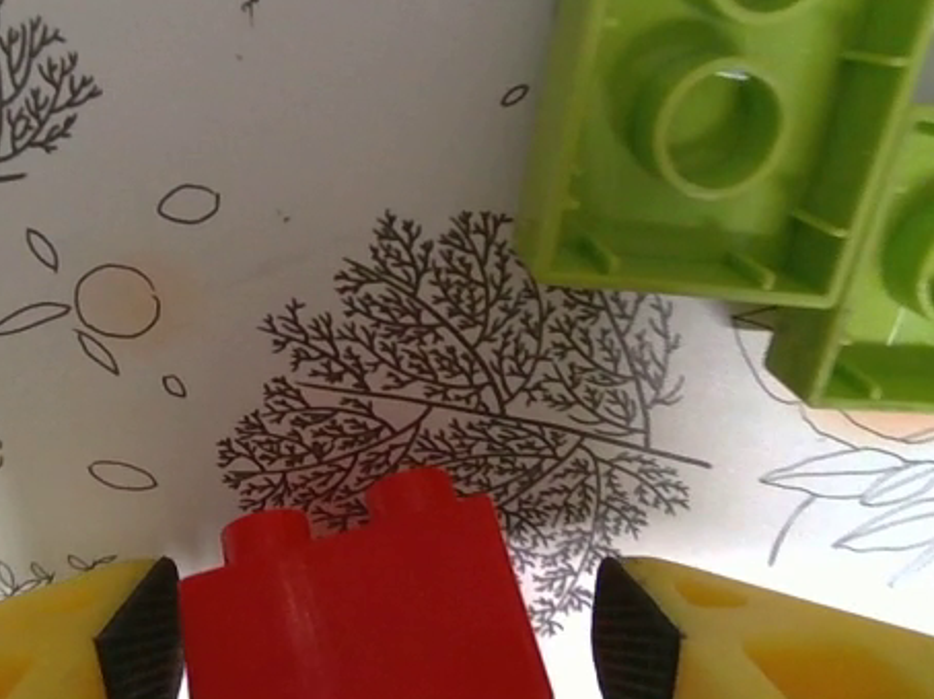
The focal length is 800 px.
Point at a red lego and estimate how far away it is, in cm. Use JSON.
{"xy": [369, 648], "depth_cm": 7.3}
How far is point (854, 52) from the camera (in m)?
0.076
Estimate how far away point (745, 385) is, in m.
0.099
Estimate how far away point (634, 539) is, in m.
0.106
